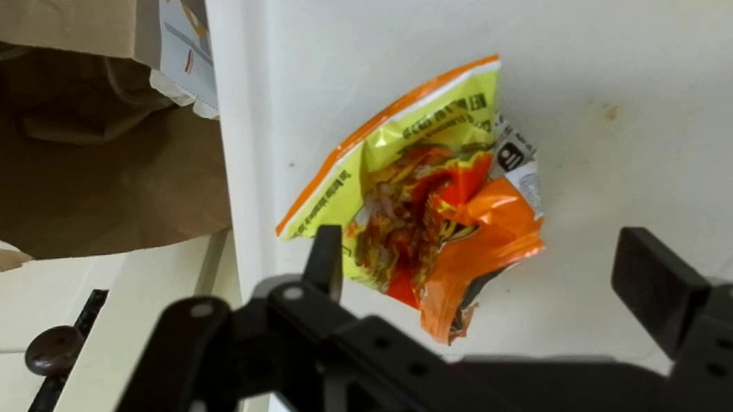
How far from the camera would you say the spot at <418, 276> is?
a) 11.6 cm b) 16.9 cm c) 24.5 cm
c
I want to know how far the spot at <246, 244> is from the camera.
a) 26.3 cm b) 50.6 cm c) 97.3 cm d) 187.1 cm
a
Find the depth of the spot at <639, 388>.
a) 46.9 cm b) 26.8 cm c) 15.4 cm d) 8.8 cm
d
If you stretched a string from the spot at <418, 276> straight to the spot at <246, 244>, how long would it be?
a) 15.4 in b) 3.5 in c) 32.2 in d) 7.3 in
b
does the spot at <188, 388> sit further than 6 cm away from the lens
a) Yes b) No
a
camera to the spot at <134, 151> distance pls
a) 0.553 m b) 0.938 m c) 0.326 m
a
